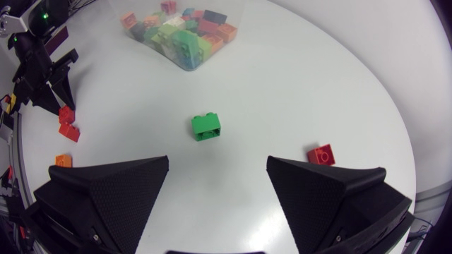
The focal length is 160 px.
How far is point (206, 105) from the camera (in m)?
0.232
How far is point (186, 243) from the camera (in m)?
0.153
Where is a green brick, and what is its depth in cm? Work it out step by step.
Pixel: (205, 127)
Opposite edges: (192, 130), (219, 123)
Size in pixels = √((219 − 192)² + (130 − 123)²) = 28 px
True size ≈ 3.3 cm
Depth = focal length × true size / size in pixels = 160 × 3.3 / 28 = 18.9 cm
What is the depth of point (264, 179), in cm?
19.0
